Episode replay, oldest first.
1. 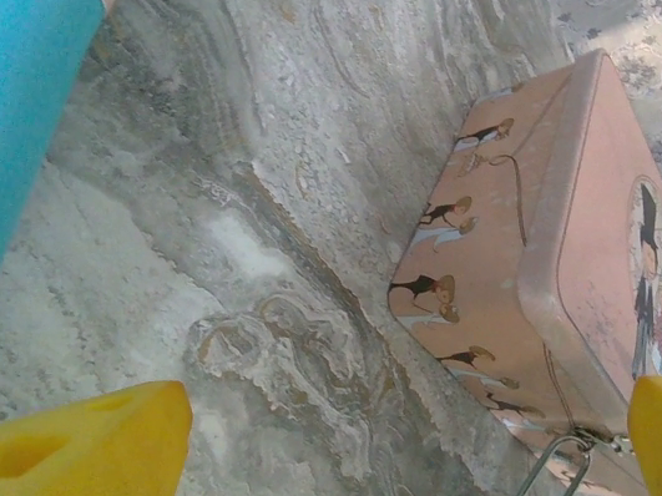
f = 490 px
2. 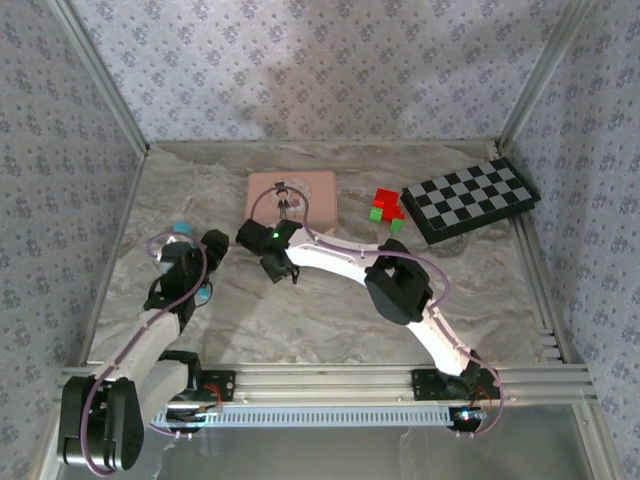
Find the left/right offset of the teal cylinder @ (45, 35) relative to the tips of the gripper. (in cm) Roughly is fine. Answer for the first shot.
left: 9
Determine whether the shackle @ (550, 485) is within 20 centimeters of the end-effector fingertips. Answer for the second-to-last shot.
No
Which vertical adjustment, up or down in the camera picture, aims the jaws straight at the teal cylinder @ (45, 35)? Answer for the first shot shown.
up
